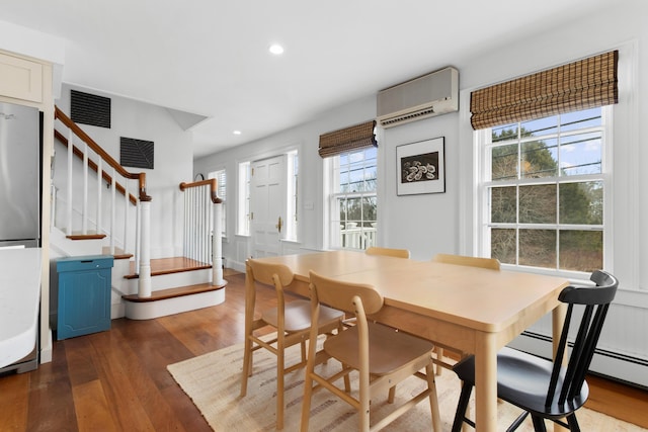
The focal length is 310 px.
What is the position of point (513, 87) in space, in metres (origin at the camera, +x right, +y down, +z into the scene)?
(1.51, -1.03, 2.50)

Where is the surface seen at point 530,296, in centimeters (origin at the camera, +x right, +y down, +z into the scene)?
(80, 32, 122)

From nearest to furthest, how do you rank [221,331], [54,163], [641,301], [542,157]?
[641,301]
[542,157]
[221,331]
[54,163]

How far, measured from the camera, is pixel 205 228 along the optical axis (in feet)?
13.5

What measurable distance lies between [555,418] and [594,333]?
32 centimetres

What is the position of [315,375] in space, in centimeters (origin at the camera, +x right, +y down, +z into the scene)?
(-4, 74, 144)

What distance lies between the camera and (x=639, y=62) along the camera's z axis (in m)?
2.01

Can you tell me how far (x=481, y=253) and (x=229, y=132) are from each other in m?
4.07

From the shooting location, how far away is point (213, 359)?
244 cm

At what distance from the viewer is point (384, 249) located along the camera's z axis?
2541 mm

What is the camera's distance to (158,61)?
110 inches

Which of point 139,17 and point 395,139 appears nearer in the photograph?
point 139,17

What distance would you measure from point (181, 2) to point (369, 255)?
7.18ft

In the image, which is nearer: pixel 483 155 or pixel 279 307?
pixel 279 307

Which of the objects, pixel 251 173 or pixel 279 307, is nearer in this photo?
pixel 279 307

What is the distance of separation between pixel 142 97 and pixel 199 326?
2657mm

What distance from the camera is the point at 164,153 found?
183 inches

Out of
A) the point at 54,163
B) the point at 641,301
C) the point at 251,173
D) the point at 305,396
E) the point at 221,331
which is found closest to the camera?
the point at 305,396

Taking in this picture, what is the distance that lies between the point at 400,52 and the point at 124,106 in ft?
12.3

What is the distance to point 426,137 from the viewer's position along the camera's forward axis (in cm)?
314

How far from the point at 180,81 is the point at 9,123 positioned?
1.46 m

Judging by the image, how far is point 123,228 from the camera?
4.24 meters

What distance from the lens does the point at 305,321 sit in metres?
1.87
